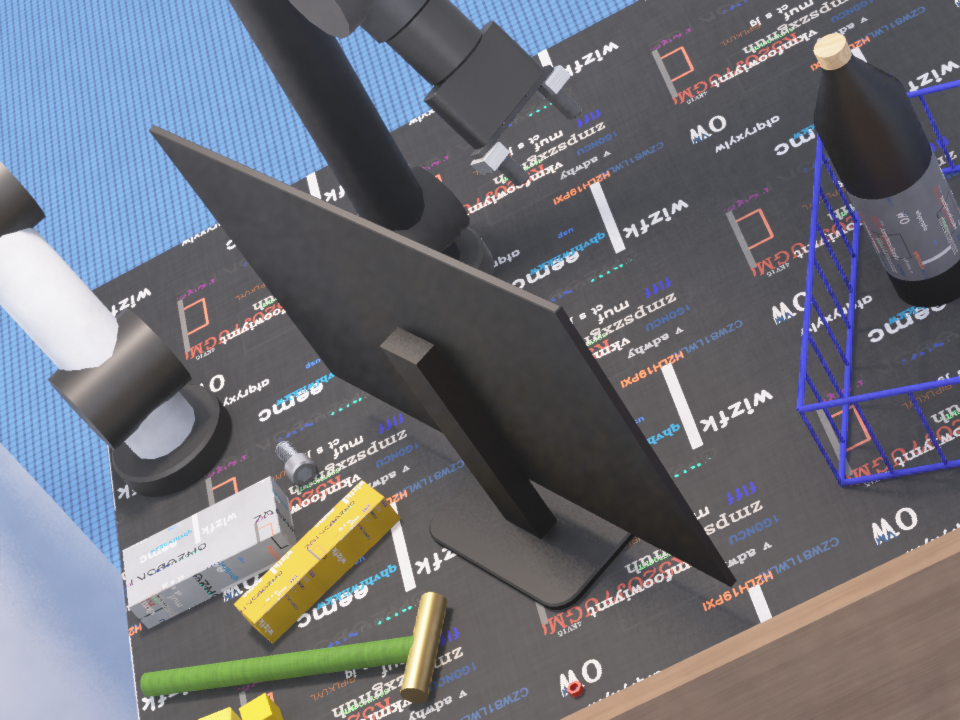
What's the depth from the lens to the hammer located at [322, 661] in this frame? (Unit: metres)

~2.33 m

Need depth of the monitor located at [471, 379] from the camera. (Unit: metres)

~2.17 m

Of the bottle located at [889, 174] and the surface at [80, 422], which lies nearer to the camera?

the bottle located at [889, 174]

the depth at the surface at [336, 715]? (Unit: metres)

~2.31 m

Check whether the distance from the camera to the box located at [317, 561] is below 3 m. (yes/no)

yes

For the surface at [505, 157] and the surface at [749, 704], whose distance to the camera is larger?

the surface at [505, 157]

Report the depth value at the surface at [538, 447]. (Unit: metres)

~2.18 m

